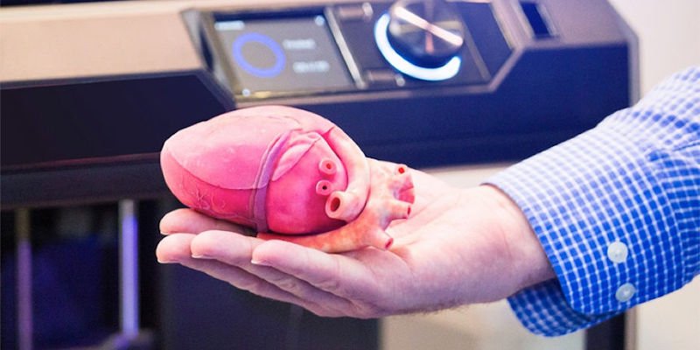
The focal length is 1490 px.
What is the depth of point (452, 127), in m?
0.851
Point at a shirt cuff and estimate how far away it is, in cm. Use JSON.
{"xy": [594, 231], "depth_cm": 81.9}
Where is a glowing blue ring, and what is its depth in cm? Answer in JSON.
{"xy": [407, 65], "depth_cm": 84.7}
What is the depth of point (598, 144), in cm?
84.7
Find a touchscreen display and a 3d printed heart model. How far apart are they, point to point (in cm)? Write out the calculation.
Touchscreen display: at (283, 55), depth ≈ 83.6 cm
3d printed heart model: at (288, 178), depth ≈ 69.0 cm
Difference across the image ≈ 6.9 cm
Depth difference = 83.6 - 69.0 = 14.6 cm
Straight-line distance = √(difference across the image² + depth difference²) = √(6.9² + 14.6²) = 16.1 cm
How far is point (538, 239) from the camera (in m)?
0.812
